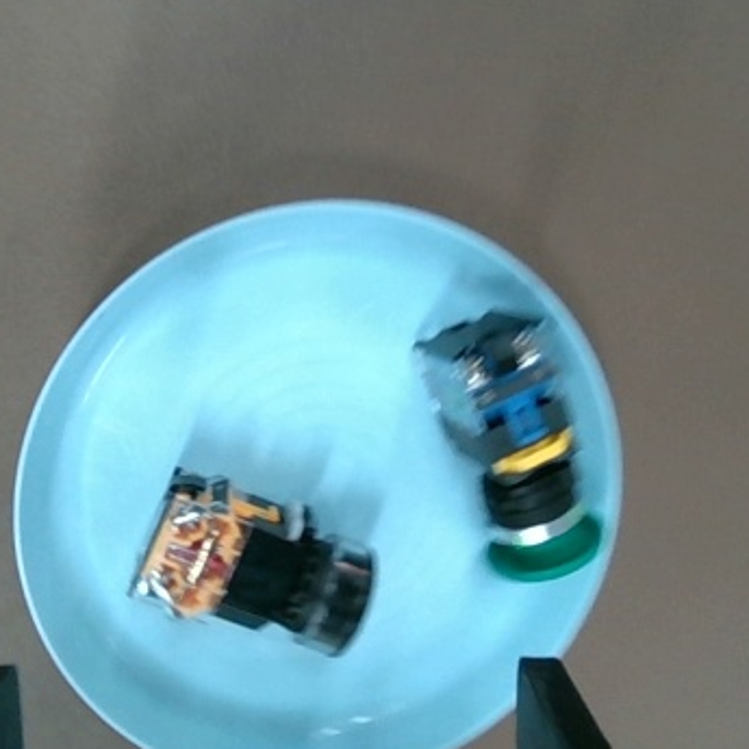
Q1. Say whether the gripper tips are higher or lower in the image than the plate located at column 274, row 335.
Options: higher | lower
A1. lower

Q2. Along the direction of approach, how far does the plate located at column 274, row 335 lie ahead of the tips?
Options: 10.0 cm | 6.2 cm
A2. 10.0 cm

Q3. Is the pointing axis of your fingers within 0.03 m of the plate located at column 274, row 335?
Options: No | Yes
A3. No

